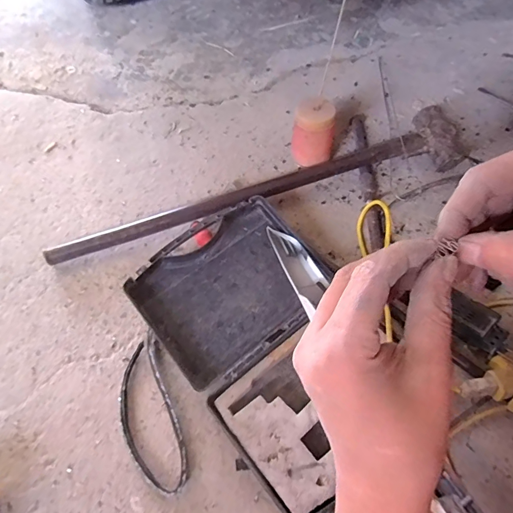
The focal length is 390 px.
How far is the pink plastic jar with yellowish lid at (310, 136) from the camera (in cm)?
81.6
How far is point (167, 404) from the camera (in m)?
0.582
